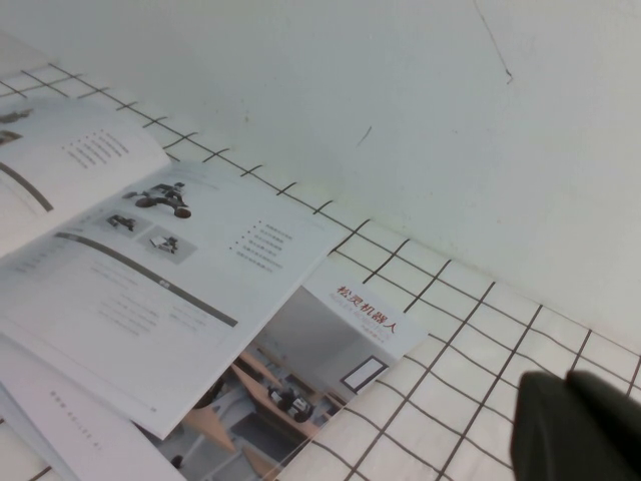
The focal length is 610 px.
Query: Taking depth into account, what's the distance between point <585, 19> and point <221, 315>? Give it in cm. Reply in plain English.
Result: It comes to 35.4 centimetres.
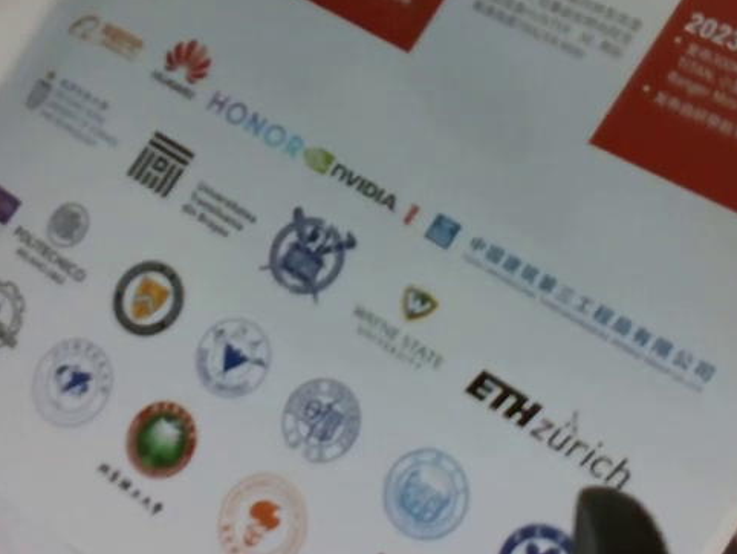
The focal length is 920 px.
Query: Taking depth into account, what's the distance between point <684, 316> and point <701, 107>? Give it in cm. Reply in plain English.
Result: It comes to 4.5 centimetres.
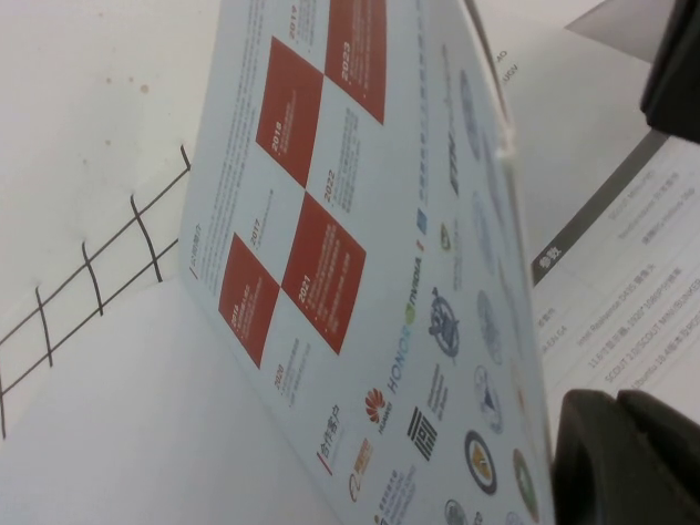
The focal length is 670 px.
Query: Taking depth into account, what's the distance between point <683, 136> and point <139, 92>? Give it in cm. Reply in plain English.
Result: It comes to 31.1 centimetres.
